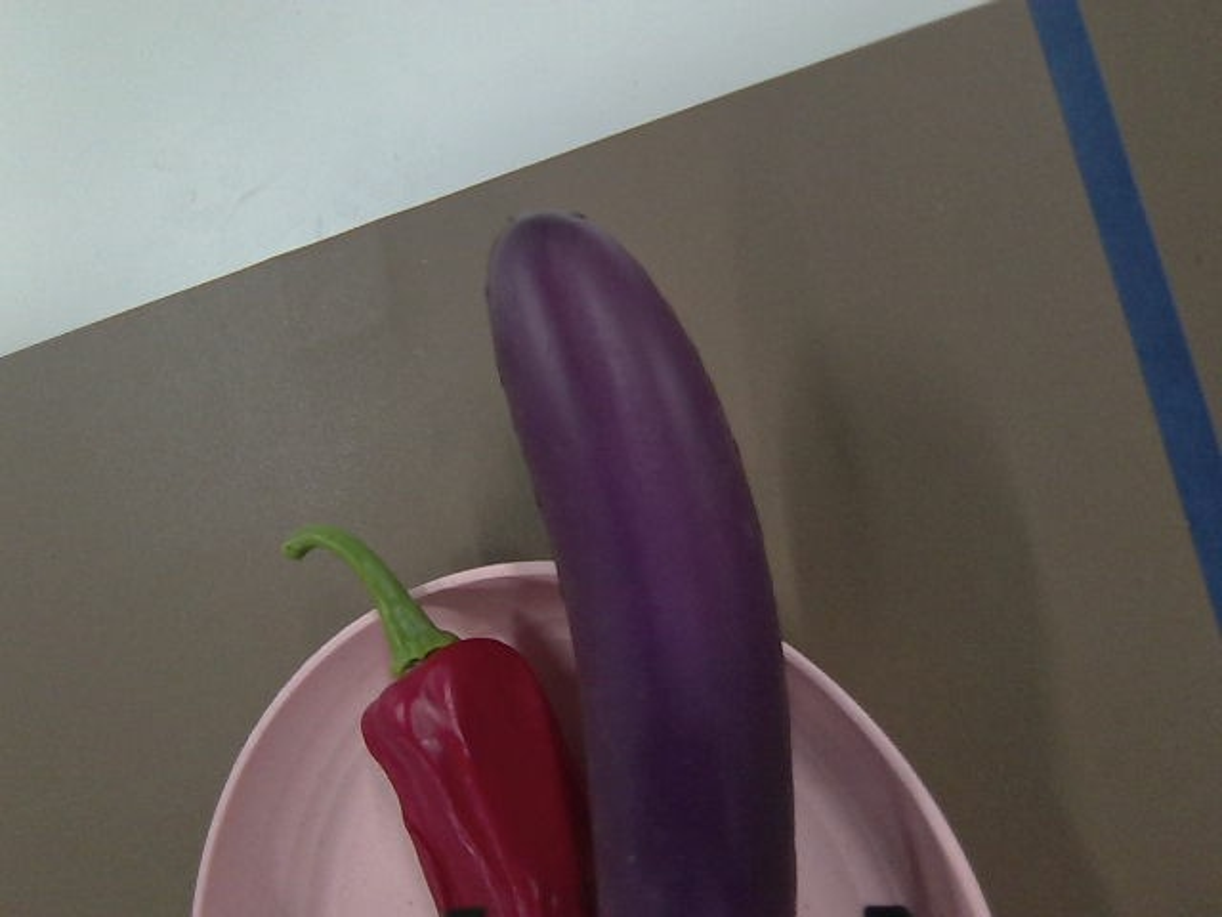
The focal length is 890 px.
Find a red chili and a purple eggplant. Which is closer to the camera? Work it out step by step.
Red chili: at (478, 784), depth ~ 19.2 cm
Purple eggplant: at (669, 574), depth ~ 12.8 cm
Depths: 12.8 < 19.2
Closer: purple eggplant
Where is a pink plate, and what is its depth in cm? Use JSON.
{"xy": [306, 803], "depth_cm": 24.4}
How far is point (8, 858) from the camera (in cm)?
30.1
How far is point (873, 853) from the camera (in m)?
0.198
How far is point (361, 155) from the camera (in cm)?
41.1
